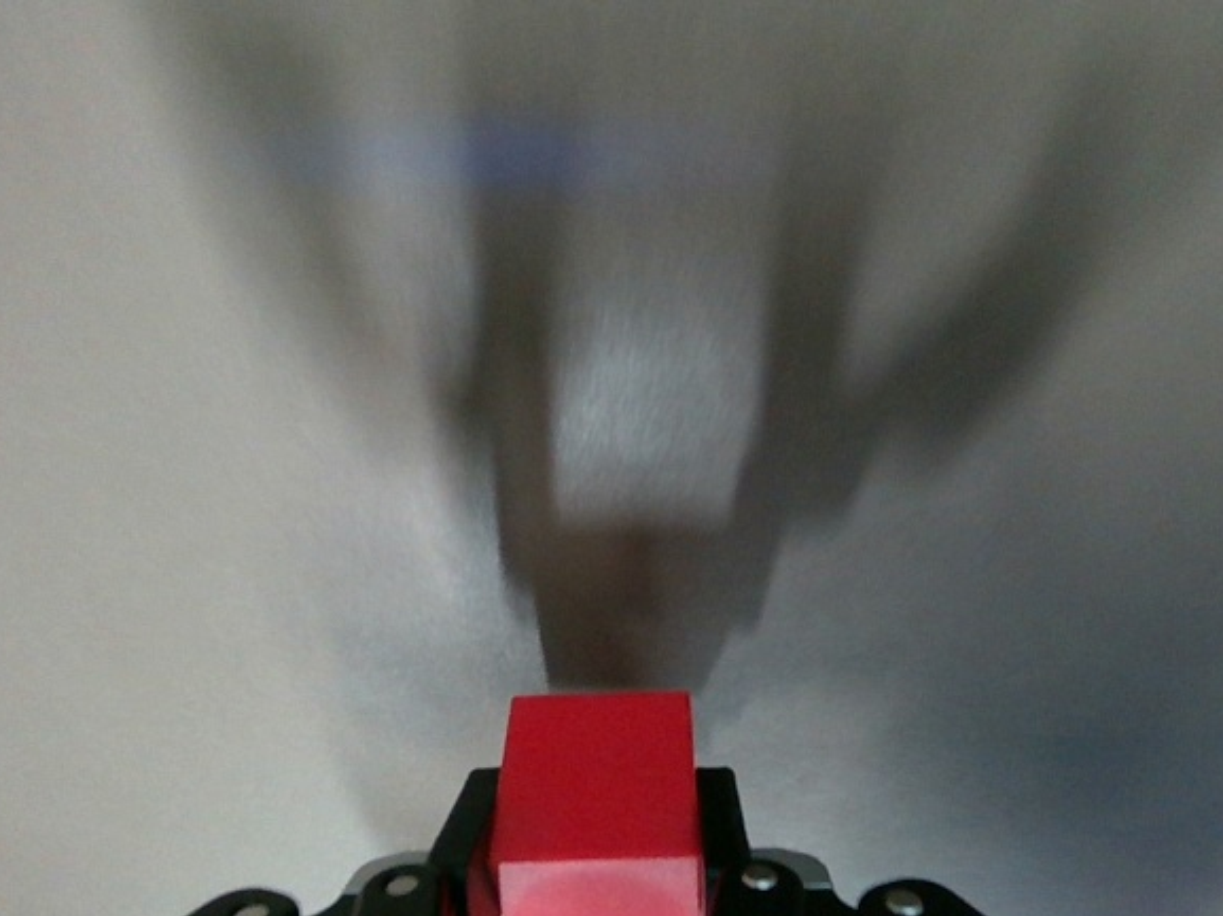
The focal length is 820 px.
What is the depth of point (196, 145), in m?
0.112
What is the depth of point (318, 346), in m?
0.132
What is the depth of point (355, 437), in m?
0.144
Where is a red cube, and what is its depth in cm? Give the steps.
Position in the image: (596, 847)
Edges: (493, 829), (699, 823)
Size in the image = sqrt((699 - 493)^2 + (829 - 823)^2) = 206 px
True size: about 3.3 cm
Depth = focal length * true size / size in the image = 820 * 3.3 / 206 = 13.1 cm
